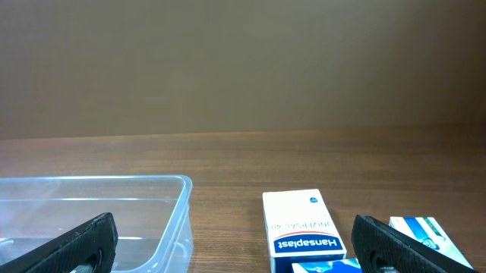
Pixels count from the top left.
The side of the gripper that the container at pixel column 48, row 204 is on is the left.
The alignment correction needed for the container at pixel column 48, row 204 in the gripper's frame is 0.252 m to the left and 0.143 m down.
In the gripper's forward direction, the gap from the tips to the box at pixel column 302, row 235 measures 0.136 m.
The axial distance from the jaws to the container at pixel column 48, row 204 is 0.178 m.
